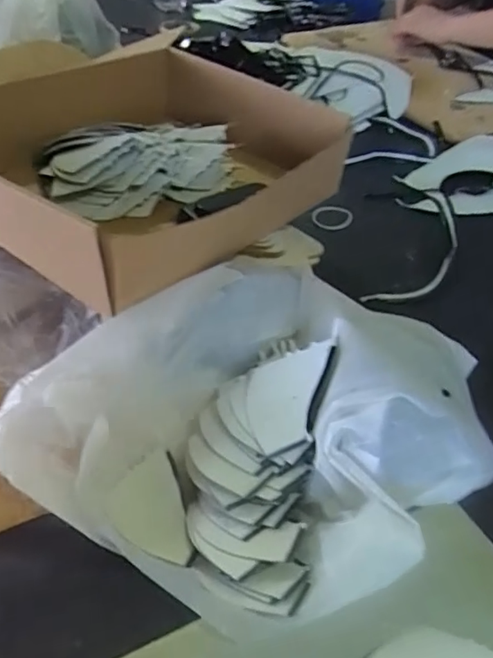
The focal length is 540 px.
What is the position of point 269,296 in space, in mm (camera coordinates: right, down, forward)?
(19, -26, 446)

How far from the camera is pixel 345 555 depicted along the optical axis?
314mm

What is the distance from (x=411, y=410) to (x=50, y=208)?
27.6 centimetres

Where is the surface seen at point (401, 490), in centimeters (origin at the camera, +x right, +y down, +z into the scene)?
(10.1, 10.5, 34.3)

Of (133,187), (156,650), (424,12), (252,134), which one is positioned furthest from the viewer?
(424,12)

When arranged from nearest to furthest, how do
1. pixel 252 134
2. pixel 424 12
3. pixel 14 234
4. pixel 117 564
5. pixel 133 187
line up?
pixel 117 564, pixel 14 234, pixel 133 187, pixel 252 134, pixel 424 12

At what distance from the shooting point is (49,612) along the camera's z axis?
33.2cm

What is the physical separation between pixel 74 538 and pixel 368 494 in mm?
203

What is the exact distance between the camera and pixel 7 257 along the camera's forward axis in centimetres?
52.4

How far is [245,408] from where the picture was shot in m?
0.392

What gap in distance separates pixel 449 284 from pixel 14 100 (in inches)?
18.96

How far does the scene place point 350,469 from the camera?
353 millimetres

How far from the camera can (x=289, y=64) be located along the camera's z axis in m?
0.981

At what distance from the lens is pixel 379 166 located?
79.3 centimetres

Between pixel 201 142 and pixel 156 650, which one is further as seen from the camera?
pixel 201 142

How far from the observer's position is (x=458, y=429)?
33.4 centimetres

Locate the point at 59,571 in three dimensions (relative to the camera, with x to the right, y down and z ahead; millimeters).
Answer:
(-123, 161, 351)

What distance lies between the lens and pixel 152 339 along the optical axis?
1.372ft

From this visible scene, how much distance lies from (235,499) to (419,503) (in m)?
0.120

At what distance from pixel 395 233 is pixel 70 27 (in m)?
0.695

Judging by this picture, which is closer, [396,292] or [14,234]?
[14,234]

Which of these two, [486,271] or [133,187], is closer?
[133,187]

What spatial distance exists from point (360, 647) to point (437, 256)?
0.452 meters
